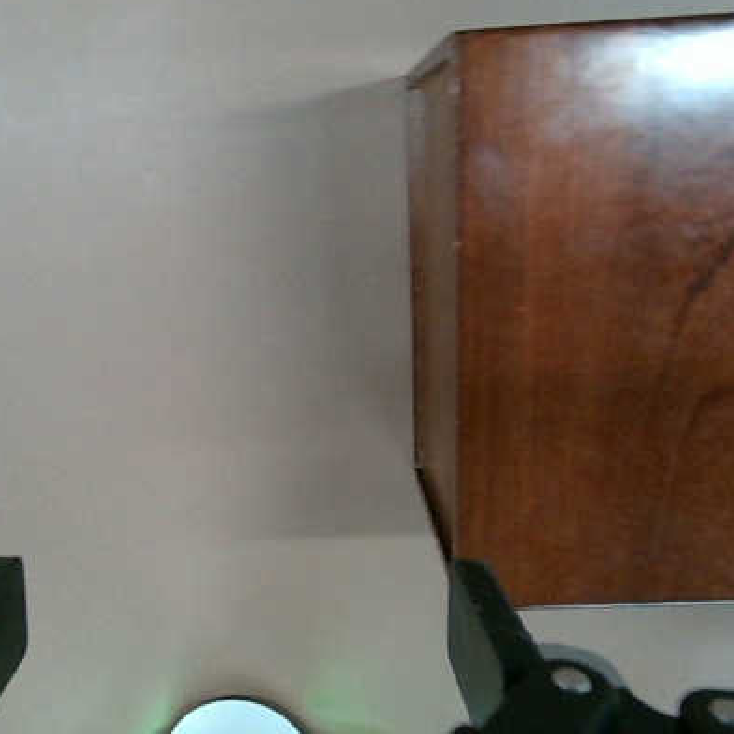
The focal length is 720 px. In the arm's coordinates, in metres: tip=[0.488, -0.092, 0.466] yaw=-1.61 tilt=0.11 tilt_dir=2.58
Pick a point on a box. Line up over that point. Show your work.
Box: pixel (649, 319)
Spot straight below the gripper: (299, 296)
Offset right in the picture ≈ 0.205 m
Offset up in the picture ≈ 0.017 m (as if seen from straight overhead; perspective puts the point's pixel below the landing spot)
Picture right, in the arm's axes = (cos(yaw), sin(yaw)) = (cos(-1.61), sin(-1.61)) = (-0.039, -0.999)
Picture up, in the arm's axes = (-sin(yaw), cos(yaw)) = (0.999, -0.039)
Move = offset right · picture right + offset up · picture up = 0.205 · (-0.039, -0.999) + 0.017 · (0.999, -0.039) = (0.009, -0.205) m
Goal = tip + move = (0.488, -0.092) + (0.009, -0.205) = (0.497, -0.297) m
Length of the move = √(0.009² + (-0.205)²) = 0.205 m
Lined up before moving (within 0.02 m)? 0.205 ≥ 0.02, so no
